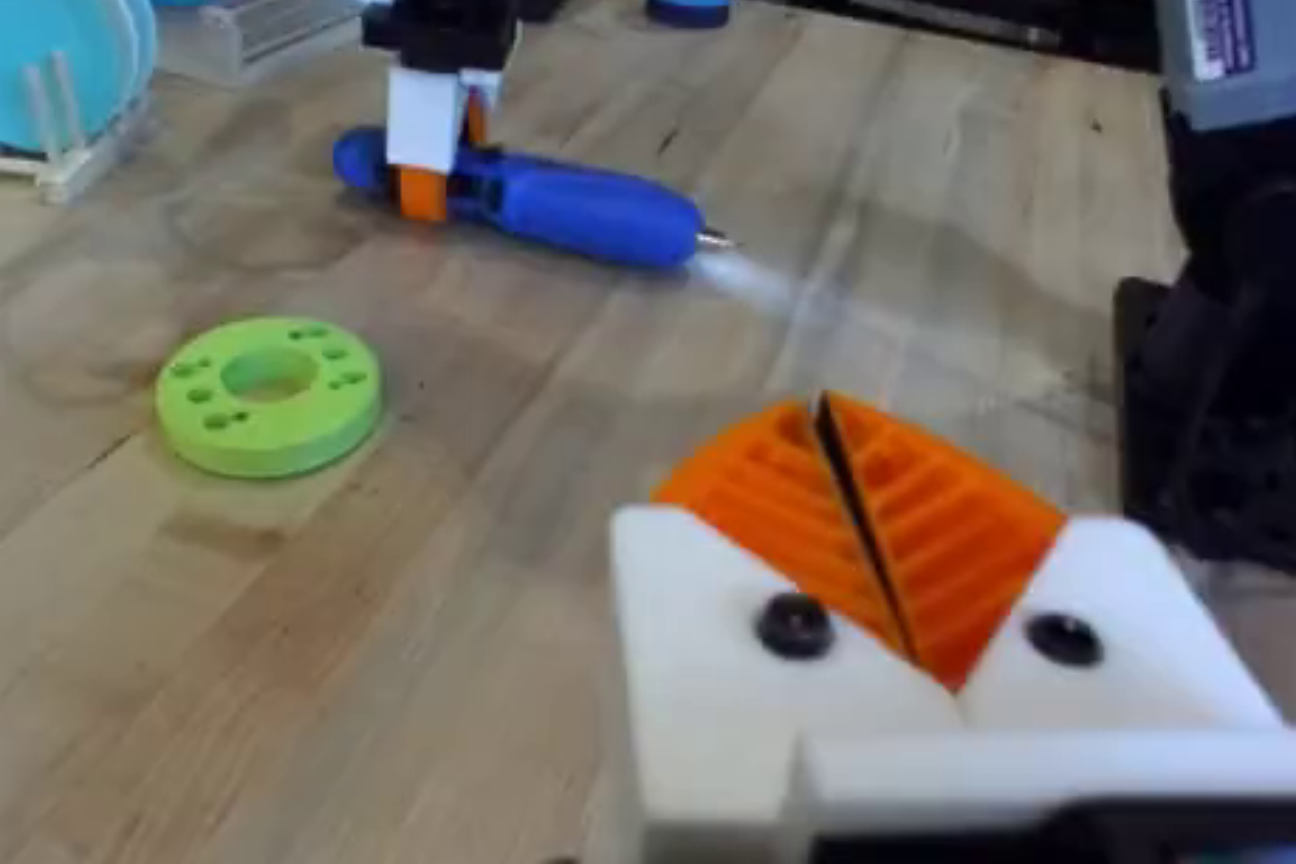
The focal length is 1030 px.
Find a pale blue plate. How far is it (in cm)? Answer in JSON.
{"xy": [7, 12], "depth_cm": 56.4}
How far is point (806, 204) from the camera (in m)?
0.627
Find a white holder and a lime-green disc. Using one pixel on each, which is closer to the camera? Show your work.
White holder: pixel (77, 159), depth ~ 57.7 cm
Lime-green disc: pixel (272, 382), depth ~ 44.2 cm
Comparison: 44.2 < 57.7
Answer: lime-green disc
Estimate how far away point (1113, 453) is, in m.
0.456
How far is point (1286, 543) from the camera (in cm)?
40.1
